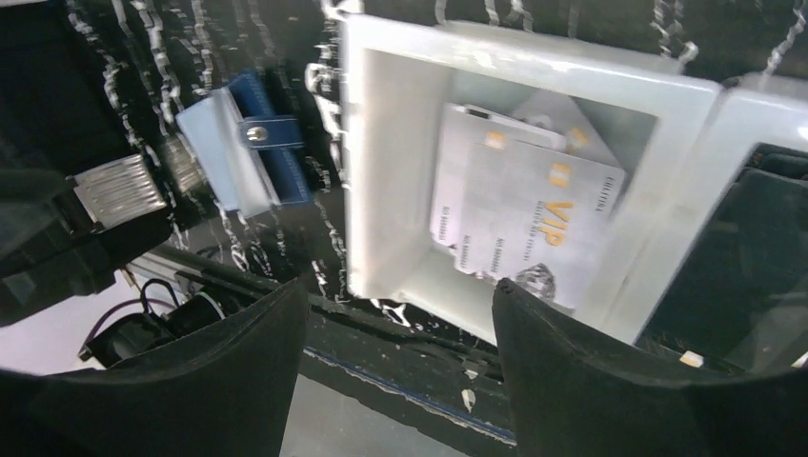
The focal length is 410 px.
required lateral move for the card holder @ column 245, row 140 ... left
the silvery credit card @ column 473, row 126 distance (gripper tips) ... 4.0 inches
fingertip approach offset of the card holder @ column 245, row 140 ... 5.9 inches
